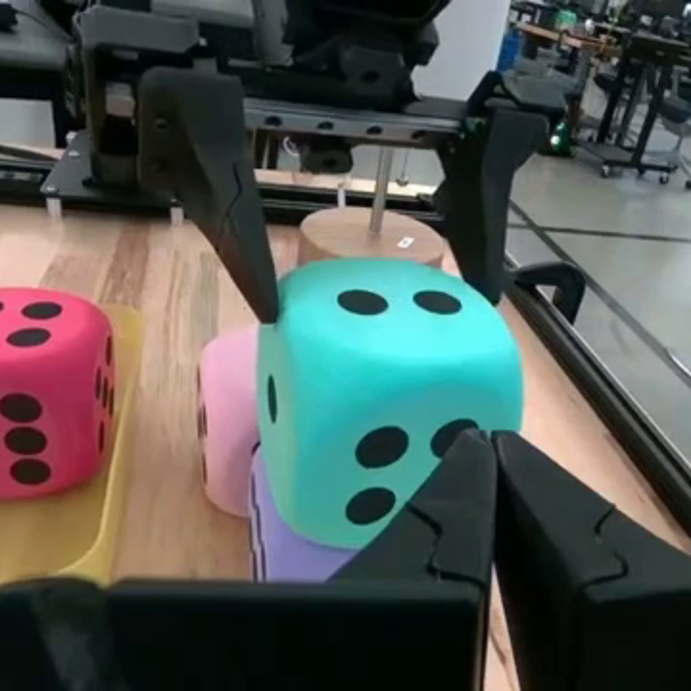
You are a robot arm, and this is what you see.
**Does the pink die seen at column 0, row 375 sit right of your fingertips?**
No

**Is the gripper's fingertip position short of the pink die seen at column 0, row 375 after moving 0.3 metres forward?**
No

**In which horizontal direction in the image must the cyan die seen at column 388, row 352 be moved to line up with the gripper?**
Right

